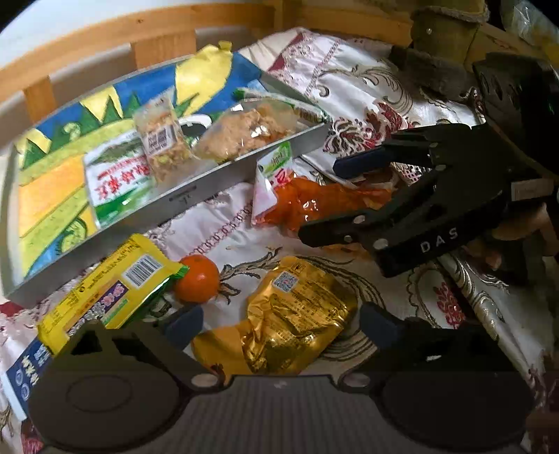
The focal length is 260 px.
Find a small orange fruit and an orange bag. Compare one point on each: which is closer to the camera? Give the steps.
Small orange fruit: at (196, 278), depth: about 16.0 cm
Orange bag: at (314, 200), depth: about 20.3 cm
Depths: 16.0 < 20.3
Closer to the camera: small orange fruit
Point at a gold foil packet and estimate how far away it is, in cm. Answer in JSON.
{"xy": [297, 314], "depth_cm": 14.9}
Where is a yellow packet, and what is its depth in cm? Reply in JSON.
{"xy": [108, 290], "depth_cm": 13.3}
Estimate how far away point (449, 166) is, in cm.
12.6
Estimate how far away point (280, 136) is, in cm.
22.9
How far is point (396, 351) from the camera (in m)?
0.07
